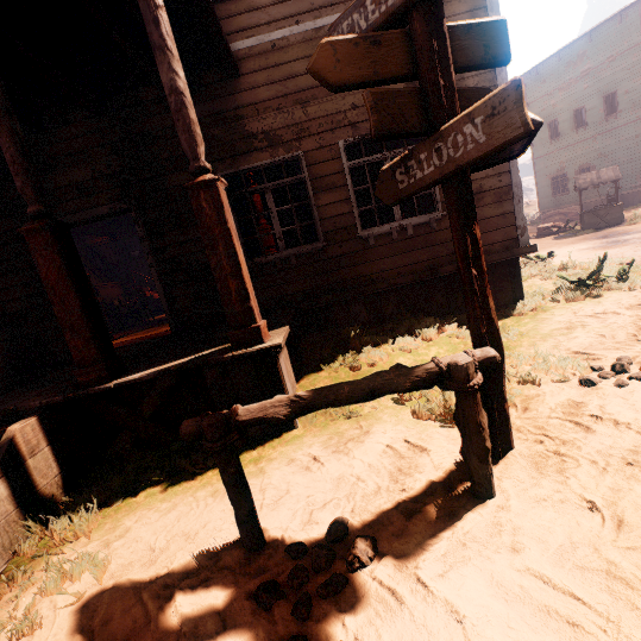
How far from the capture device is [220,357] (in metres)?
3.74

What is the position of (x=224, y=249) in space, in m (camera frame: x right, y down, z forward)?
(-0.94, -0.68, 3.76)

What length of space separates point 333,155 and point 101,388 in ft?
15.7

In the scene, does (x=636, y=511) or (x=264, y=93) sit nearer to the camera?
(x=636, y=511)

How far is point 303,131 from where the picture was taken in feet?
20.4

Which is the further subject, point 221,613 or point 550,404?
point 550,404

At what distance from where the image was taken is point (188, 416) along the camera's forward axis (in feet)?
13.6

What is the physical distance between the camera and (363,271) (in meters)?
6.55

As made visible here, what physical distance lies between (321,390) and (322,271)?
4410mm

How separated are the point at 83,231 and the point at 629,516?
1784cm

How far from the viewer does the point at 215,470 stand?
11.6 feet

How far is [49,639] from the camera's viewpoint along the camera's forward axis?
2036 millimetres

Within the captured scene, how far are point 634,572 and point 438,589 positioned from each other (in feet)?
2.82

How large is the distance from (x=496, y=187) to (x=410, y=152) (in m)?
4.58

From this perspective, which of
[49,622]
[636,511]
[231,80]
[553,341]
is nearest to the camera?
[636,511]

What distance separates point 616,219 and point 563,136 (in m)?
16.0

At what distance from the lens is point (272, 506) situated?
110 inches

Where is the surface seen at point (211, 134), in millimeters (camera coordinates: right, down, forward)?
(-1727, -2913, 6206)

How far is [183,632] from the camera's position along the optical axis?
1.88 meters

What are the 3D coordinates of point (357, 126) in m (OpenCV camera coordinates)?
(0.59, -3.05, 6.21)

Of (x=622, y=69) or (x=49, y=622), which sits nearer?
(x=49, y=622)

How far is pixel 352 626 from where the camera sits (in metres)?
1.68

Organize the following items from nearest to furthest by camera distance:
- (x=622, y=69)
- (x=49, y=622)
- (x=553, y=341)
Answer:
1. (x=49, y=622)
2. (x=553, y=341)
3. (x=622, y=69)
